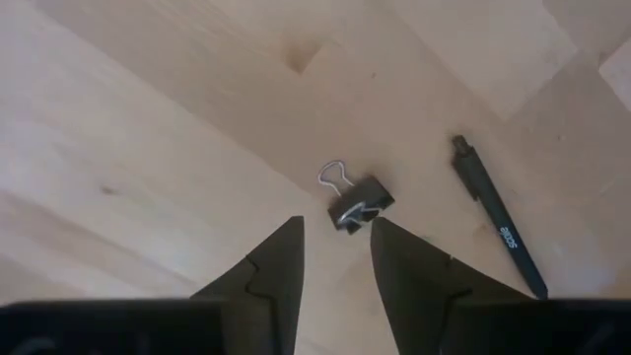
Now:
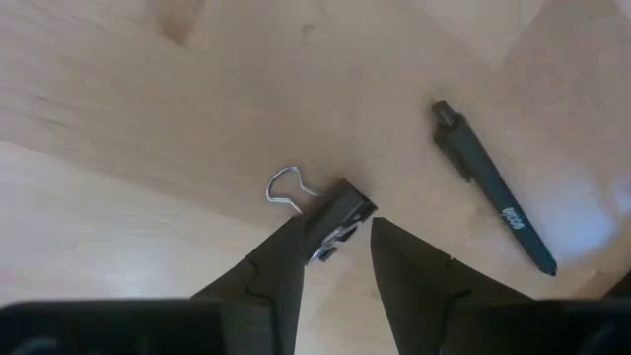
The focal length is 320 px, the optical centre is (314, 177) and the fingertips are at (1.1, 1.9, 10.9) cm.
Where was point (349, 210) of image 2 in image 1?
[374, 198]
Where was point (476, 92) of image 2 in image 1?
[488, 134]
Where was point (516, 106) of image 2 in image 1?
[523, 151]
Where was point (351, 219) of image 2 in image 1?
[375, 205]
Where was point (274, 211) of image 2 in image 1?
[321, 190]
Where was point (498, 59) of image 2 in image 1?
[508, 114]
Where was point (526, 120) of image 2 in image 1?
[529, 163]
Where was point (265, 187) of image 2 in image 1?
[319, 172]
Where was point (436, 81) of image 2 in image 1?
[458, 121]
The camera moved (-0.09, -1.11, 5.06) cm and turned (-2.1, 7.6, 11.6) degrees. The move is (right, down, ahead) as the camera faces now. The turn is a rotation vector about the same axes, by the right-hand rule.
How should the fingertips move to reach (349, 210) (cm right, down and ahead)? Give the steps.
In image 1: (374, 198)
Lens distortion: small
Without the rotation = (374, 198) rotated by (2.1, -7.6, -11.6) degrees = (333, 178)
Parallax in y = 178 − 210 = -32 px
Pixels from centre = 178 − 177 = 1 px
Depth = (focal length × move down − pixels from centre × move ahead) / parallax = (320 × (-1.11) − 1 × 5.06) / (-32) = (-355.2 − 5.06) / (-32) = -360.26 / (-32) = 11.3 cm
Right of the camera = (x − centre x) × depth / focal length = (349 − 314) × 11.3 / 320 = 1.2 cm
Down from the camera = (y − centre y) × depth / focal length = (210 − 177) × 11.3 / 320 = 1.2 cm
From the fingertips = (right, down, depth) − fingertips = (1.2, 1.2, 11.3) − (1.1, 1.9, 10.9) = (0.1, -0.7, 0.4) cm
If I closed now, would that point be between the fingertips? maybe
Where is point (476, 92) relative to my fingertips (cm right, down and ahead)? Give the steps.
In image 1: (488, 134)
Lens distortion: small
Without the rotation = (488, 134) rotated by (2.1, -7.6, -11.6) degrees = (425, 97)
Parallax in x = 425 − 476 = -51 px
Pixels from centre = 425 − 314 = 111 px
Depth = (focal length × move right − pixels from centre × move ahead) / parallax = (320 × (-0.09) − 111 × 5.06) / (-51) = (-28.8 − 561.66) / (-51) = -590.46 / (-51) = 11.6 cm
Right of the camera = (x − centre x) × depth / focal length = (476 − 314) × 11.6 / 320 = 5.9 cm
Down from the camera = (y − centre y) × depth / focal length = (92 − 177) × 11.6 / 320 = -3.1 cm
From the fingertips = (right, down, depth) − fingertips = (5.9, -3.1, 11.6) − (1.1, 1.9, 10.9) = (4.8, -5.0, 0.7) cm
If I closed now, would that point be between the fingertips? no
